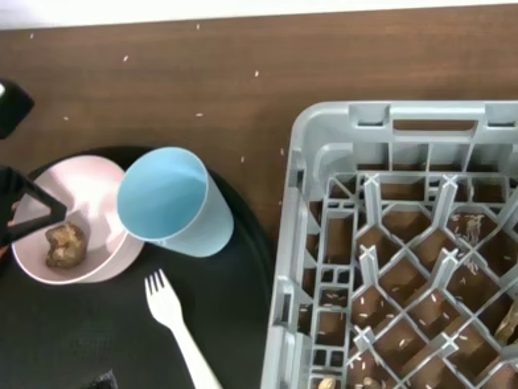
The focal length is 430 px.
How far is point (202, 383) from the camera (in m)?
0.352
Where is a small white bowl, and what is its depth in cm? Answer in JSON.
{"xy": [79, 180], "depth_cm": 41.2}
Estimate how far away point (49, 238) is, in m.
0.395
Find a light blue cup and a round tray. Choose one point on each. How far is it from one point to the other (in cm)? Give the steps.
Light blue cup: at (173, 212), depth ≈ 37.6 cm
Round tray: at (0, 357), depth ≈ 39.5 cm
Offset in the image plane ≈ 21.6 cm
Depth offset = 39.5 − 37.6 = 1.9 cm
Total distance = √(offset in the image plane² + depth offset²) = √(21.6² + 1.9²) = 21.7 cm
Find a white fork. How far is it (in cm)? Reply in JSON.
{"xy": [161, 299], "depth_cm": 37.8}
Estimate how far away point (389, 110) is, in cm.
30.8
